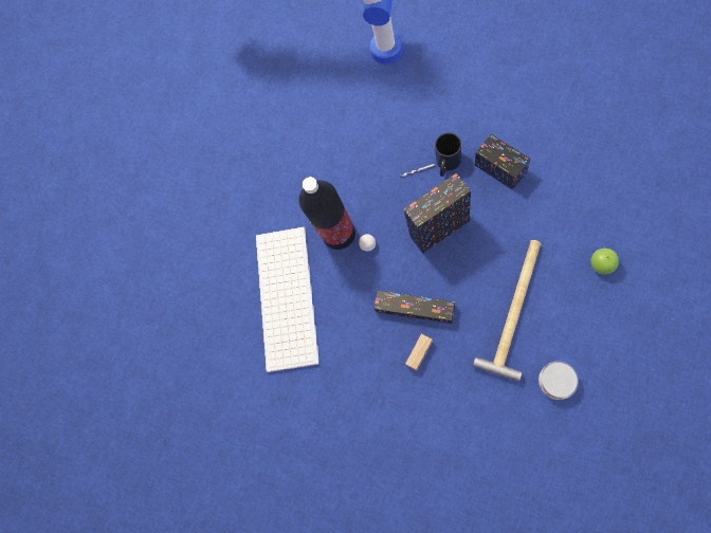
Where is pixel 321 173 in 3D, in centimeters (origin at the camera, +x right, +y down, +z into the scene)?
(-9.1, -24.9, 158.2)

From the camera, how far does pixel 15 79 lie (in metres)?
1.847

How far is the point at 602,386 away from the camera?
1.309 metres

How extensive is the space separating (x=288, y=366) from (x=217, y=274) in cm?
31.8

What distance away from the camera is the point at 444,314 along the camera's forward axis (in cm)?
138.0

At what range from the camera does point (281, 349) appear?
1446 millimetres

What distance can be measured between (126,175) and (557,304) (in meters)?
1.215

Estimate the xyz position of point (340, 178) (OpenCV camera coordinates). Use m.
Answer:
(-0.040, -0.236, 1.569)

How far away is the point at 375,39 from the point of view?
1.596 metres

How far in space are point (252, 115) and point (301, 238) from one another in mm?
411

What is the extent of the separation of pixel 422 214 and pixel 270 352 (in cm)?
51.0

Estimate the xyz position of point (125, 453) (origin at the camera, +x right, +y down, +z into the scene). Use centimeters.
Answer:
(-55.7, 45.4, 145.8)

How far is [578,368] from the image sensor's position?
1.329 metres

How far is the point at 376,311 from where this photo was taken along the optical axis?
56.65 inches

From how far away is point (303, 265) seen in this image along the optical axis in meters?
1.498

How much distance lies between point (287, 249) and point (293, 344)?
0.248 metres

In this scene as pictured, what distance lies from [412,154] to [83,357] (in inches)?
39.46

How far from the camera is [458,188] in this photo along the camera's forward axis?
129.9cm
